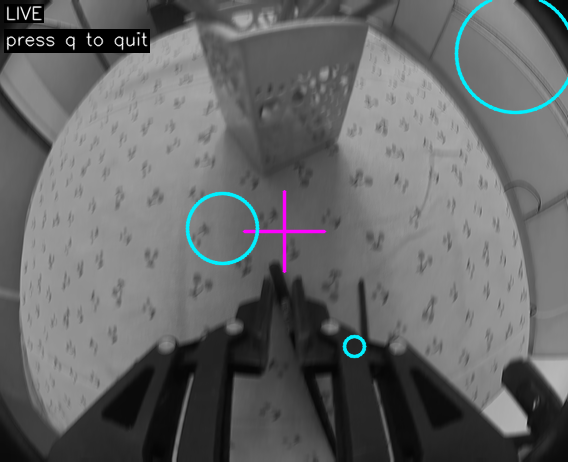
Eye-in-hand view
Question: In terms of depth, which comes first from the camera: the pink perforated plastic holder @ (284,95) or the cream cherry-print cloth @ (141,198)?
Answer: The pink perforated plastic holder.

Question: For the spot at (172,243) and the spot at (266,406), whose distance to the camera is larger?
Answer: The spot at (172,243).

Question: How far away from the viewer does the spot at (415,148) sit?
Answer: 15.9 cm.

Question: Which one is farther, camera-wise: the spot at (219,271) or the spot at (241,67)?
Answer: The spot at (219,271).

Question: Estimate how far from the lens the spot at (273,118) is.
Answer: 10.2 cm.

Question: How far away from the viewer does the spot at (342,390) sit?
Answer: 4.9 cm.

